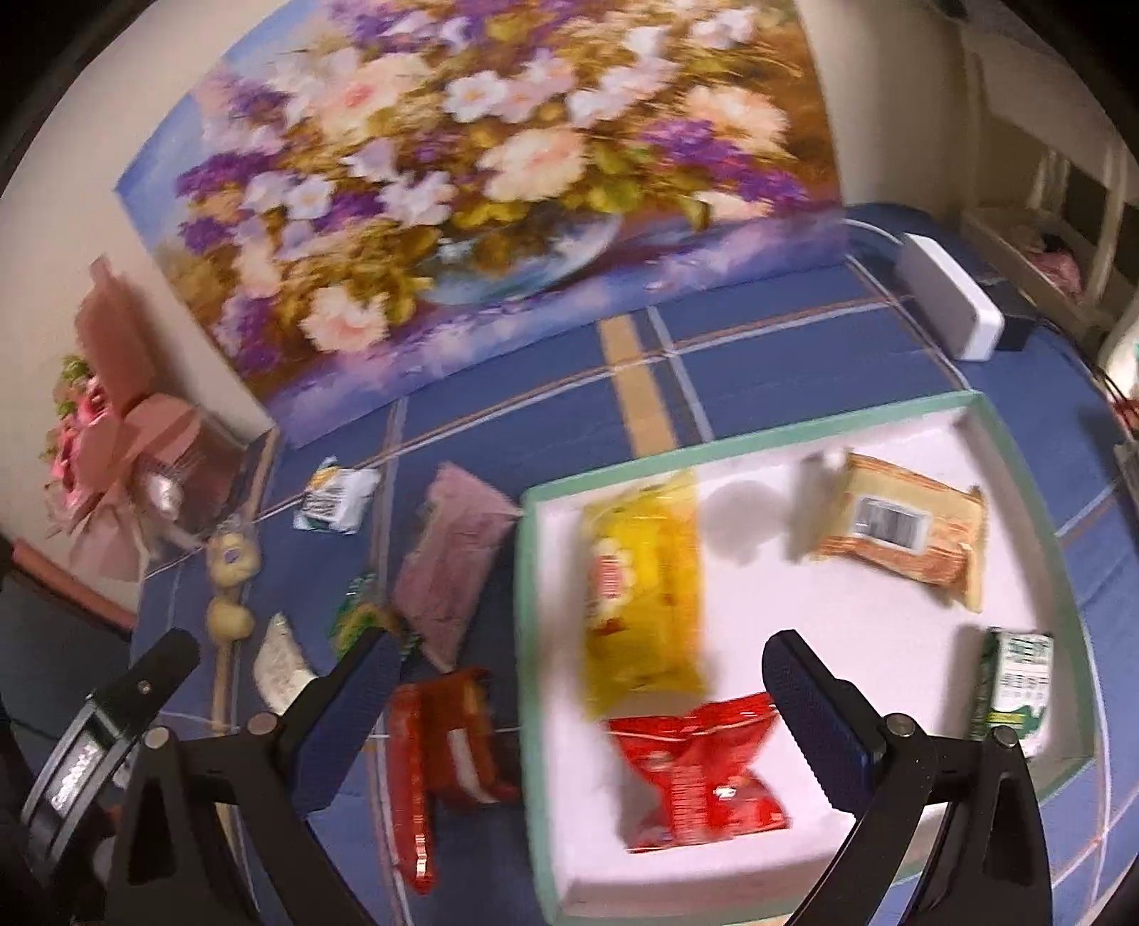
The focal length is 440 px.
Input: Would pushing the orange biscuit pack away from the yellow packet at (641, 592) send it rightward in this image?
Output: Yes
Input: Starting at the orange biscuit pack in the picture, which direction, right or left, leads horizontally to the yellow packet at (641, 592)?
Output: Left
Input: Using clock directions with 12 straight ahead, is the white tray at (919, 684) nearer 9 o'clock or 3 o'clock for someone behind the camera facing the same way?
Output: 3 o'clock
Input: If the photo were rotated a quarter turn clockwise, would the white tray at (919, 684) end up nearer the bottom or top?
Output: Bottom
